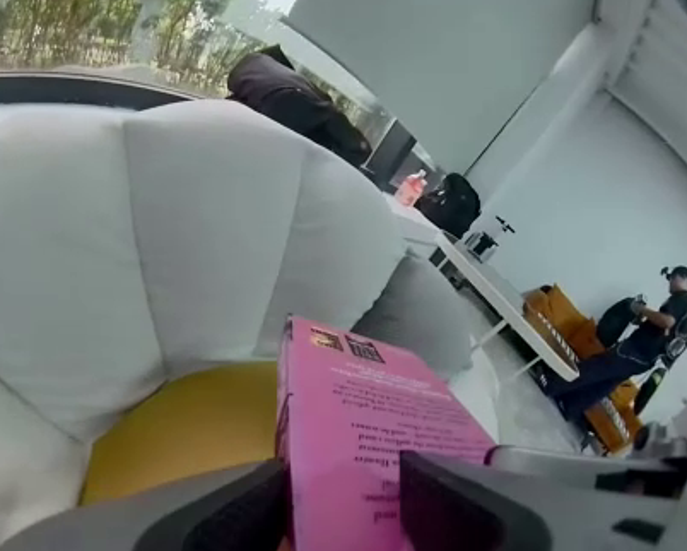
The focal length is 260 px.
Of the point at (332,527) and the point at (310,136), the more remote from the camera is the point at (310,136).
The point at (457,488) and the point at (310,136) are 22.5 inches apart.
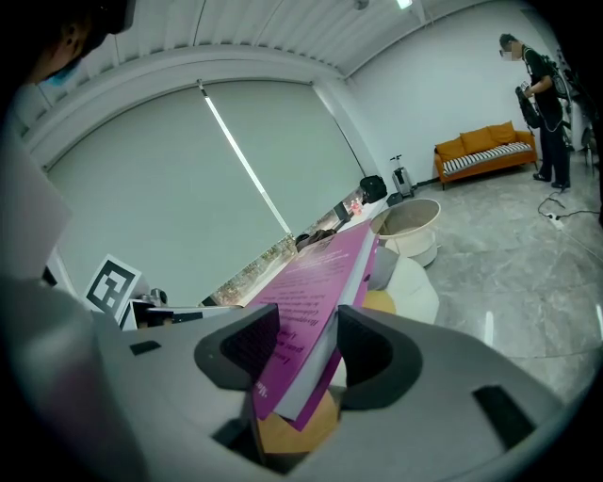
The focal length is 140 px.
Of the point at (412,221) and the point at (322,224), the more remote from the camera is the point at (322,224).
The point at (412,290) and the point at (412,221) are 30.8 inches apart.
